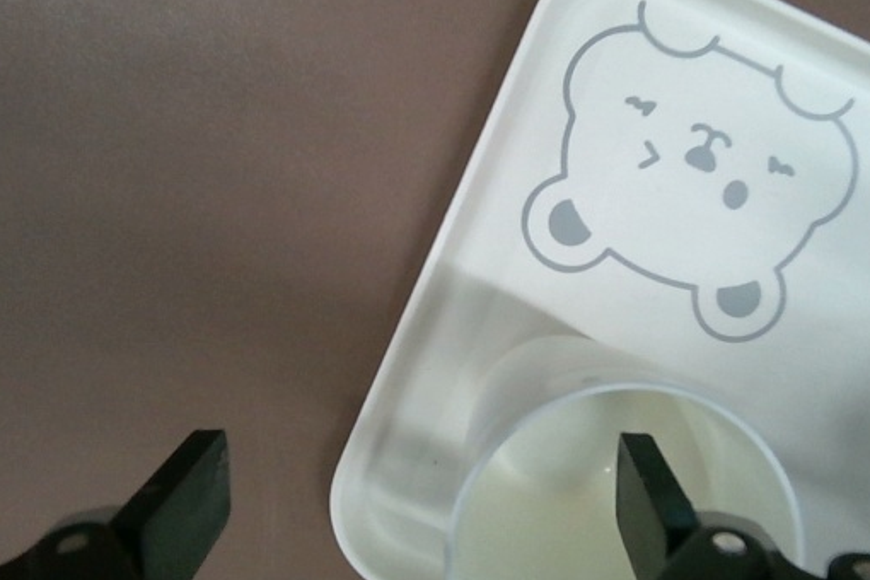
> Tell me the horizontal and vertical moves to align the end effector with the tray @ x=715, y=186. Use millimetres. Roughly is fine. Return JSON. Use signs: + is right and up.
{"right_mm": 92, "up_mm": 68}
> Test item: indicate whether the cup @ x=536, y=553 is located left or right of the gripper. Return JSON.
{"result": "right"}
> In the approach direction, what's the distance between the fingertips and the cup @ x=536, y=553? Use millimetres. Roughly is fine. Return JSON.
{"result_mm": 21}
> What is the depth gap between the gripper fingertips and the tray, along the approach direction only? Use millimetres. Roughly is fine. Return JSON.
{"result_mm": 58}
